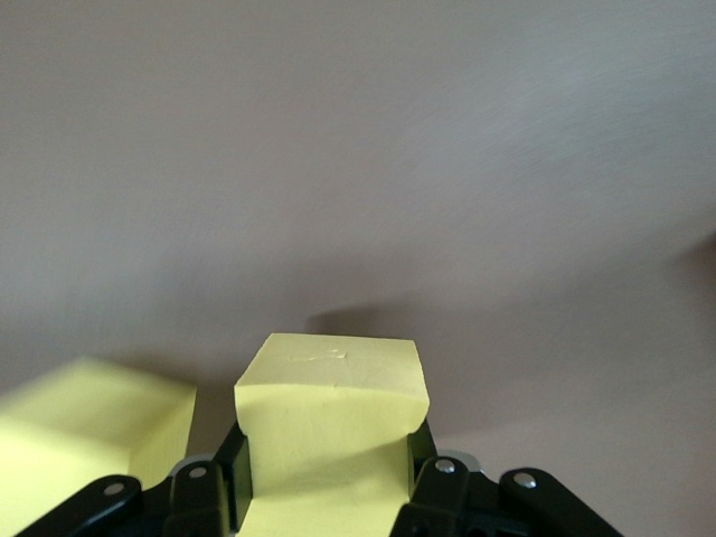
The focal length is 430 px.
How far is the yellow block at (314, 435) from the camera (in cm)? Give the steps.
Physical size ≈ 5.0 cm
Edges: (246, 435), (407, 435)
Size in pixels = 407 - 246 = 161 px
Depth = focal length · physical size / size in pixels = 430 · 5.0 / 161 = 13.4 cm
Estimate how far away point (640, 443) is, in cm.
20.8
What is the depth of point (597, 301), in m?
0.201
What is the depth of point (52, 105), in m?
0.204
